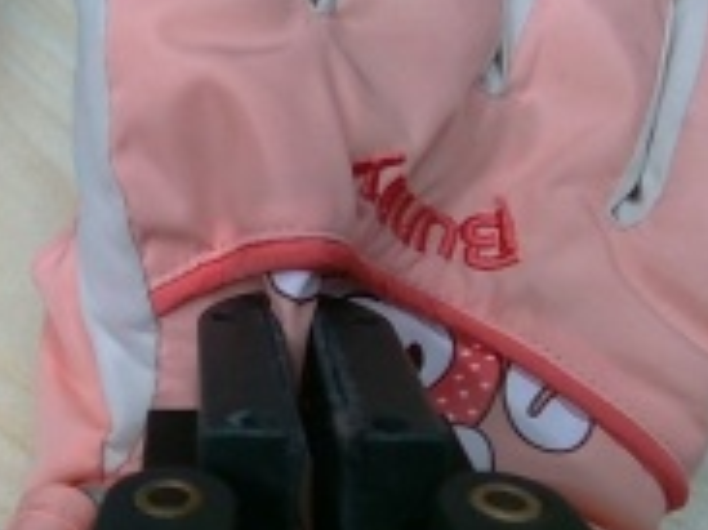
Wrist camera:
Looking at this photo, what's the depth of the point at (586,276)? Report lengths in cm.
Around 10.3 cm

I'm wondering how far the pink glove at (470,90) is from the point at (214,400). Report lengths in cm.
Around 5.6 cm

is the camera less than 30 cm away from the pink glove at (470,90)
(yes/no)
Yes

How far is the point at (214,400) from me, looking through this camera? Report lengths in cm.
Around 7.6 cm

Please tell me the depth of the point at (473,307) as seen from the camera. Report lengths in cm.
Around 10.0 cm

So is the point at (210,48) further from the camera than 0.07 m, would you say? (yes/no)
Yes

